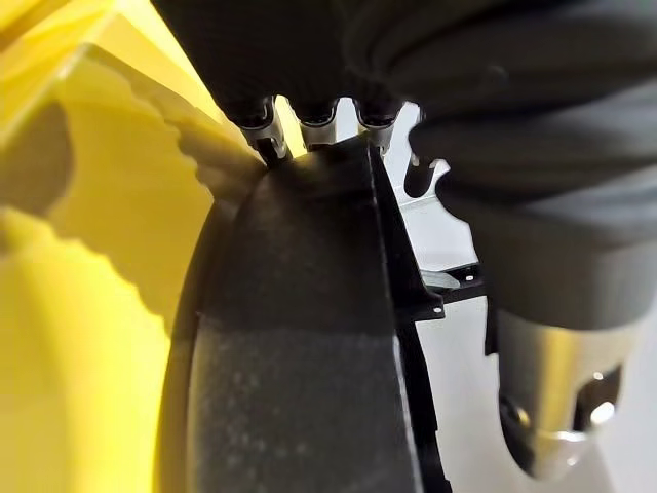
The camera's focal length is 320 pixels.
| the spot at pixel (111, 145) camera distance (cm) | 9.1 |
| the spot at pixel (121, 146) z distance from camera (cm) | 9.4 |
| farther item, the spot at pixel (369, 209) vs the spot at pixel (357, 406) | spot at pixel (369, 209) |
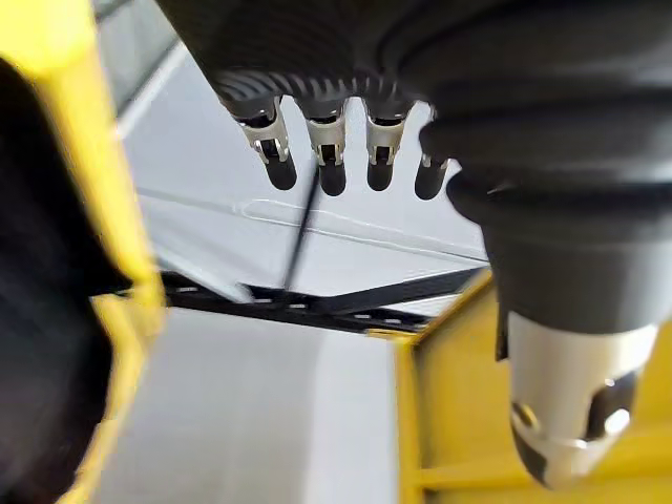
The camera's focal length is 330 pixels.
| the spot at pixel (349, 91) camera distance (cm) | 8.1 |
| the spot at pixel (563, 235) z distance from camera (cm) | 5.2 |
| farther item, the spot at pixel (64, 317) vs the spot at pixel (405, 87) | spot at pixel (64, 317) |
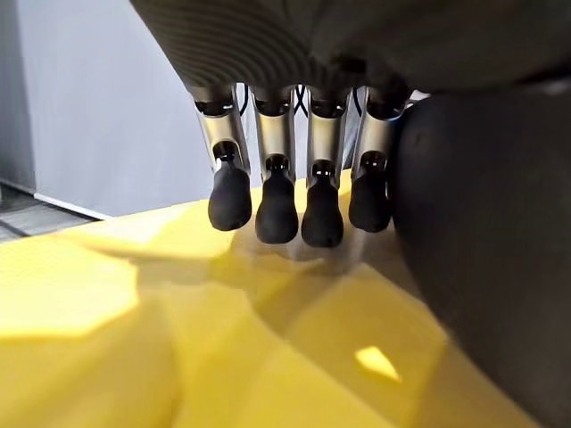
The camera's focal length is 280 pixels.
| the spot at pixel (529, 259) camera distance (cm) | 5.5 |
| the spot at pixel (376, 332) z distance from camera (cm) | 7.7 |
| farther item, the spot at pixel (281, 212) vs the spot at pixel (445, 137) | spot at pixel (281, 212) |
